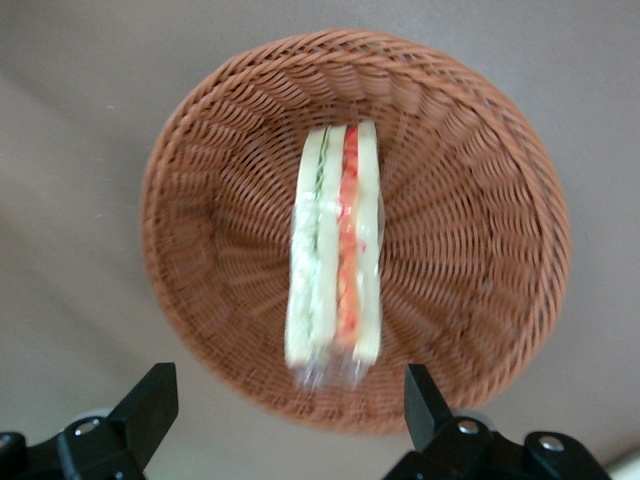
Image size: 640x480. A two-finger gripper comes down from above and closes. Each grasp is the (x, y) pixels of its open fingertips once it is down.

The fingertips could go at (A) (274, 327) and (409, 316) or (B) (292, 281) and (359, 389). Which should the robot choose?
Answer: A

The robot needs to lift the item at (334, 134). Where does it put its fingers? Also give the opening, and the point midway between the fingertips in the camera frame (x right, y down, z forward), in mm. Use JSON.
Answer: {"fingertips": [[267, 299], [409, 304]], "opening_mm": 81, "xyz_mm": [7, 32, 220]}

